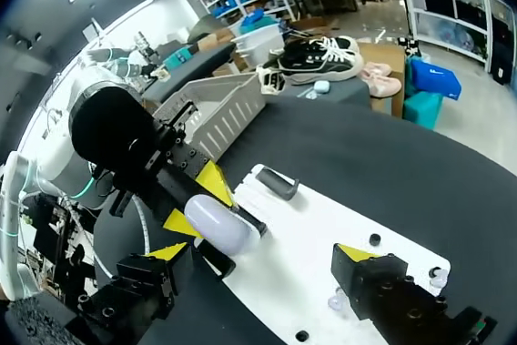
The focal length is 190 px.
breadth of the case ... 1 inch
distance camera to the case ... 4 inches
